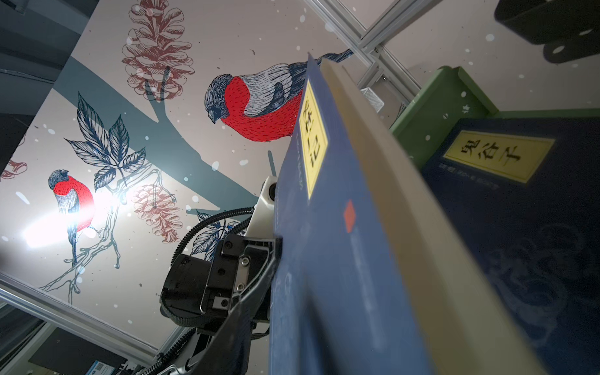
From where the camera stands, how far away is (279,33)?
1.759ft

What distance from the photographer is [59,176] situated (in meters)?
0.541

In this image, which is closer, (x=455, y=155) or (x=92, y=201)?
(x=455, y=155)

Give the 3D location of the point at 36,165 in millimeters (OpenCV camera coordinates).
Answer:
(-654, -50, 530)

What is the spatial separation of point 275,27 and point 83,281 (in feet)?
2.697

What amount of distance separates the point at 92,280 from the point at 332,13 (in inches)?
35.96

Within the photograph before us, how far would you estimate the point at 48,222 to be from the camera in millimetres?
559

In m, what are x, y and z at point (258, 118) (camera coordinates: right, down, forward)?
(-0.108, -0.169, 0.576)

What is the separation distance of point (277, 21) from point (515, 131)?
537 mm

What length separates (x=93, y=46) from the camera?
49.4 cm

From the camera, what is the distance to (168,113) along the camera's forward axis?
1.790 ft

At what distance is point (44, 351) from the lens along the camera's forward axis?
649 millimetres

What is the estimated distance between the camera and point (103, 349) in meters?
0.704

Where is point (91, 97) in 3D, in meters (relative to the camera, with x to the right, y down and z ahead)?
(-0.503, -0.202, 0.515)

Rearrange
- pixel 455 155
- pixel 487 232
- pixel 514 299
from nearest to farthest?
pixel 514 299
pixel 487 232
pixel 455 155

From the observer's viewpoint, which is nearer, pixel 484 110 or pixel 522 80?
pixel 484 110

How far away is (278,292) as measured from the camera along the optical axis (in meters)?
0.147

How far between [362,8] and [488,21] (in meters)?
0.241

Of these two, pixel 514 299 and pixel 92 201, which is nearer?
pixel 514 299

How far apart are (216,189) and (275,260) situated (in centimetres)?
49.9

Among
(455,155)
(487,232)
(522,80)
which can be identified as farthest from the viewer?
(522,80)

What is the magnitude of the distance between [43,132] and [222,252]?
0.654 m

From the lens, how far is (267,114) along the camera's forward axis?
576 mm
